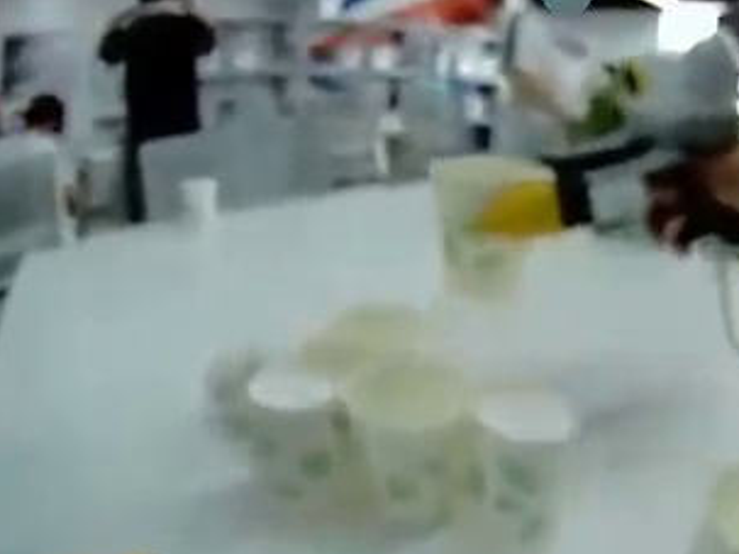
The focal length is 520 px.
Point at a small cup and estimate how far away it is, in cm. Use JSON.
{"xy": [523, 425], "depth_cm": 26.2}
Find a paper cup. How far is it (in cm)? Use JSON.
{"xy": [410, 401], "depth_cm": 27.8}
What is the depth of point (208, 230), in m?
0.874
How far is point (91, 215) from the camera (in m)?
2.354
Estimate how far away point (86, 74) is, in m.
2.300
